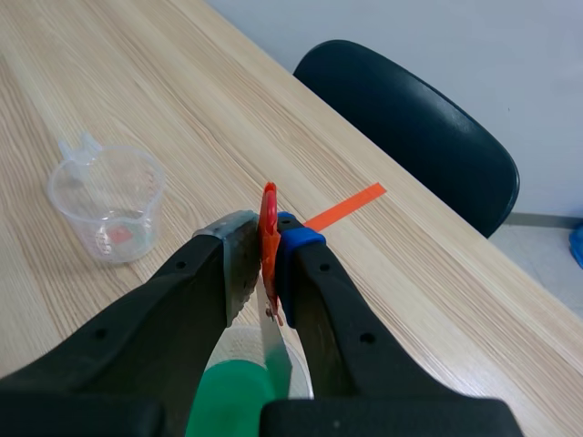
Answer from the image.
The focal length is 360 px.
The green liquid at (x=233, y=397) sits 28.1 centimeters from the camera.
A string stretched from point (x=332, y=225) to point (x=403, y=180) would measure 15.0 centimeters.
Out of point (x=66, y=319) and point (x=225, y=195), closest to the camera is point (x=66, y=319).
Comparing how far point (x=72, y=23) and point (x=72, y=138) are from the camera, the nearer is point (x=72, y=138).
The camera is separated from point (x=332, y=225) by 44.4 centimeters.
